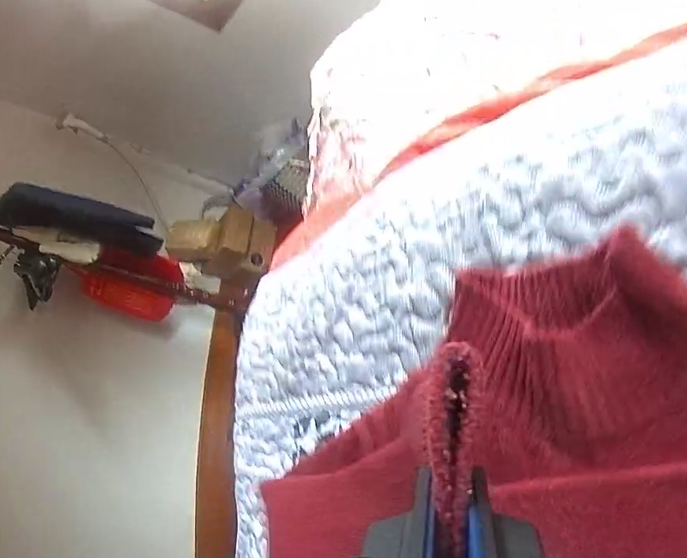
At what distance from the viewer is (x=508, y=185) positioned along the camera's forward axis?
0.829 feet

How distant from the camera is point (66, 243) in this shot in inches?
68.51

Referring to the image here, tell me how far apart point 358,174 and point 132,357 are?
175.3 cm

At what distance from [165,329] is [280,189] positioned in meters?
0.893

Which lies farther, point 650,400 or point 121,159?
point 121,159

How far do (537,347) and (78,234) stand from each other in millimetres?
2040

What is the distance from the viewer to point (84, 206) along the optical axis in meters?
1.759

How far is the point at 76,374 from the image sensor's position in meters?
1.934

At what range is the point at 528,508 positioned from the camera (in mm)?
166

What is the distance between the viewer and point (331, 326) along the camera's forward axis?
0.411 meters

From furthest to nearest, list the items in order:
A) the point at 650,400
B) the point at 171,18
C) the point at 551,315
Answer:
the point at 171,18 > the point at 551,315 > the point at 650,400

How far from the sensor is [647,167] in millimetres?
180

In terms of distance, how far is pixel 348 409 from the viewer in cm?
38.1

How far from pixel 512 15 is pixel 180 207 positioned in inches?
84.91

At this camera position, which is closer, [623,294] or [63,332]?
[623,294]

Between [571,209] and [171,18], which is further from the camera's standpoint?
[171,18]

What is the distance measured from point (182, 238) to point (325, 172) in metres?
1.588

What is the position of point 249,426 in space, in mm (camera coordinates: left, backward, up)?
(112, -518, -161)

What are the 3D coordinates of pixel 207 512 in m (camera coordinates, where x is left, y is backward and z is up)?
(0.750, -2.133, -1.122)

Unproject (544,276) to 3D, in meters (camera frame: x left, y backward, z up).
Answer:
(-0.097, -0.217, 0.003)

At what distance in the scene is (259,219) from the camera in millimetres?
2486

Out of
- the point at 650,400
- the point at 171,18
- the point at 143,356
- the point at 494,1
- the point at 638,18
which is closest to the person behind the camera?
the point at 650,400

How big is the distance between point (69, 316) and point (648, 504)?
2324 mm
